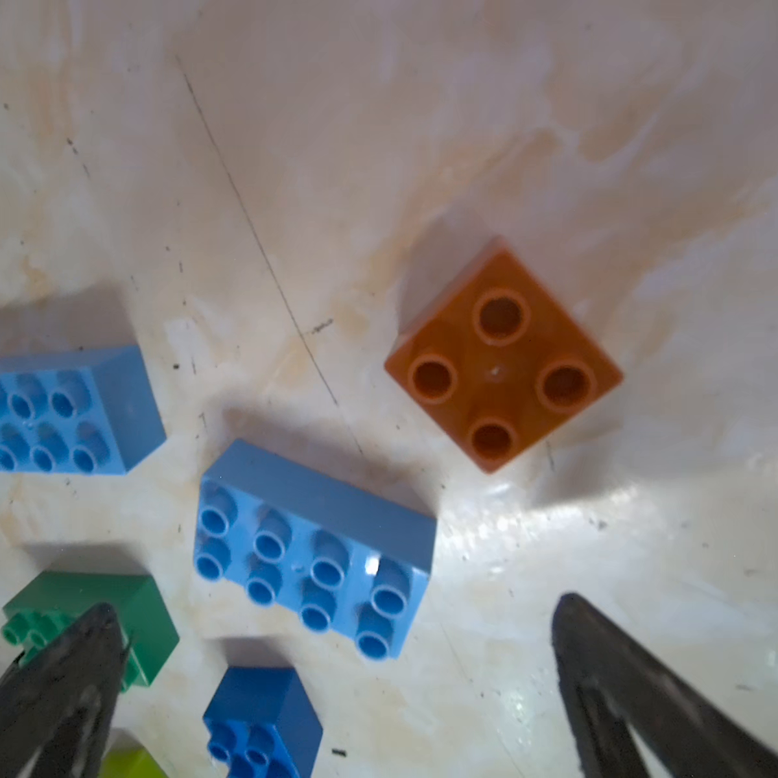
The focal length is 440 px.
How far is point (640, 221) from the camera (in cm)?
8.5
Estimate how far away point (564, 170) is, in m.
0.086
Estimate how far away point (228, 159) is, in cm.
10.6
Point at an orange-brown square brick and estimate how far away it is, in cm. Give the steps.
Location: (502, 356)
Edge pixels: (438, 299), (557, 428)
Size in the image = √((557 − 438)² + (428 − 299)²) = 176 px
True size ≈ 3.2 cm
Depth = focal length × true size ÷ size in the image = 440 × 3.2 ÷ 176 = 8.0 cm
